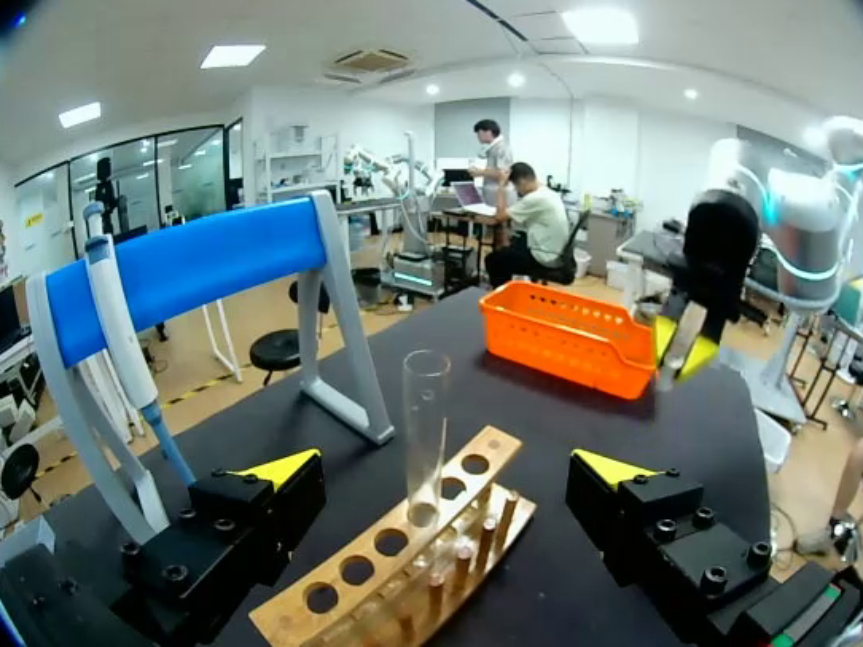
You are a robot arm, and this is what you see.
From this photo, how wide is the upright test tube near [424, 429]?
roughly 0.8 inches

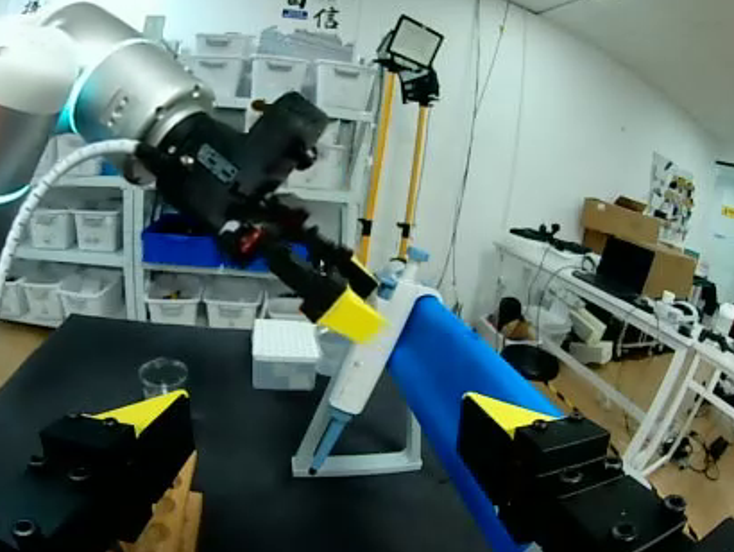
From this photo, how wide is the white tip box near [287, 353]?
roughly 4.2 inches

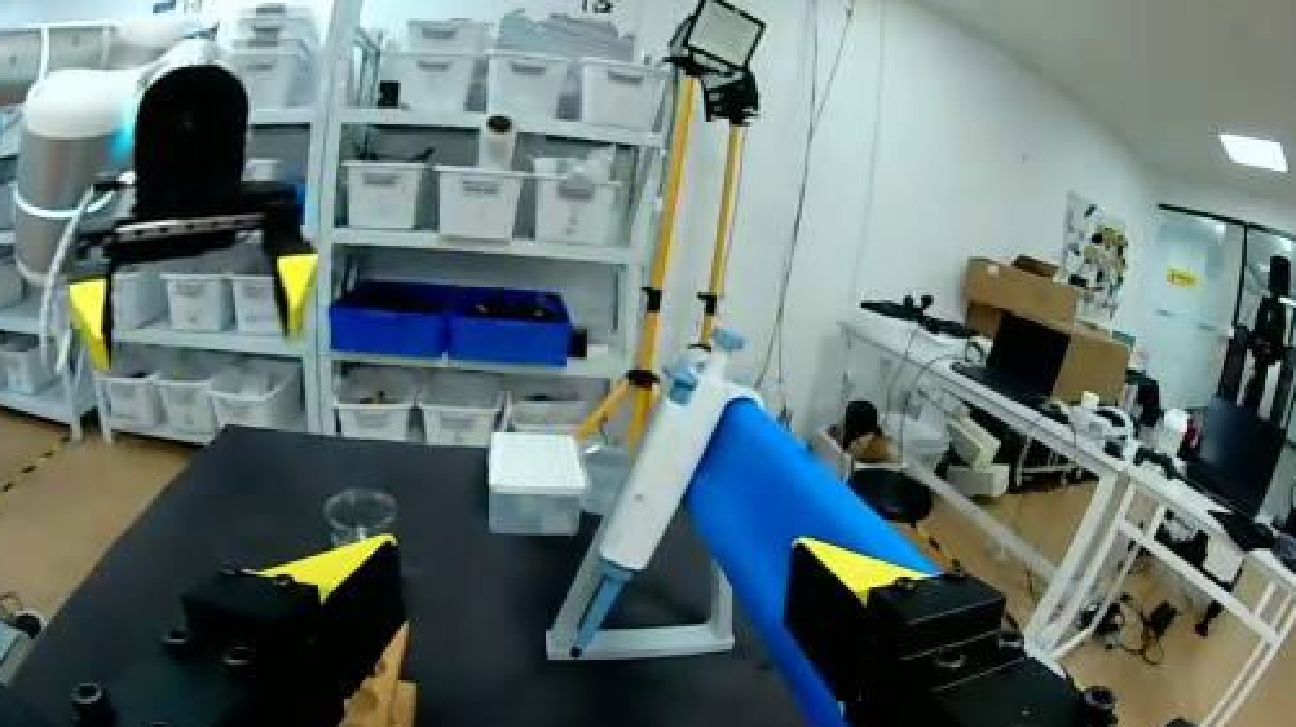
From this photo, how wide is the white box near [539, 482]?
roughly 4.3 inches

